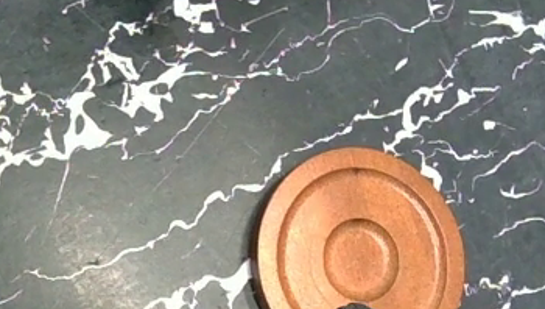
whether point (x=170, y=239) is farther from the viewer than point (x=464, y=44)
no
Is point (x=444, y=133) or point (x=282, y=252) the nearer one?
point (x=282, y=252)
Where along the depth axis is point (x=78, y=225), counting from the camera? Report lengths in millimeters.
~297 mm
